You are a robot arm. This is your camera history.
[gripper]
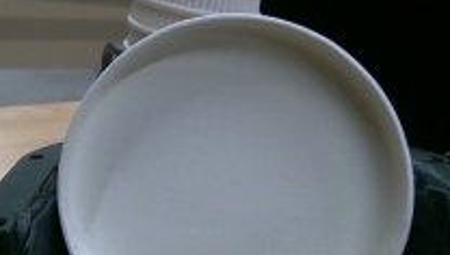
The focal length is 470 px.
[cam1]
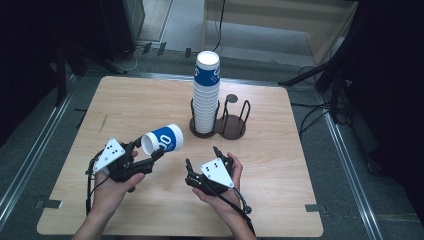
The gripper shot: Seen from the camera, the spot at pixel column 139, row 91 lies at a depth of 9 cm.
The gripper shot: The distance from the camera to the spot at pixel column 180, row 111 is 9 cm.
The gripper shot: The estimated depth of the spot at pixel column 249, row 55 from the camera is 9 cm.
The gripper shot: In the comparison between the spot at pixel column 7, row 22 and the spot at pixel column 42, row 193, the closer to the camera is the spot at pixel column 42, row 193.
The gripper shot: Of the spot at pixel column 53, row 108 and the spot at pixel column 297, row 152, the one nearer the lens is the spot at pixel column 297, row 152.
